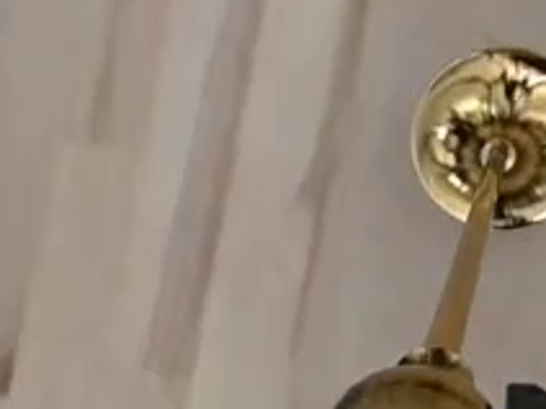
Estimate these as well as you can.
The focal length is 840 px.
1. I'd like the distance from the camera to point (37,230). Report lengths in cm.
43.2 cm
2. how far away is point (524,281) from the camera in this shot
Report lengths in cm.
35.2 cm
3. Estimate how far from the lens point (361,309) is. Report lengths in cm.
37.6 cm
4. What depth does the camera see point (81,261) at? Report lengths in cm.
42.4 cm
5. Tell me the distance from the viewpoint to point (153,155). Report lengths in cm.
41.4 cm
6. Less than 20 cm between the lens and point (251,6)? Write 1 for yes and 0 for no.
0
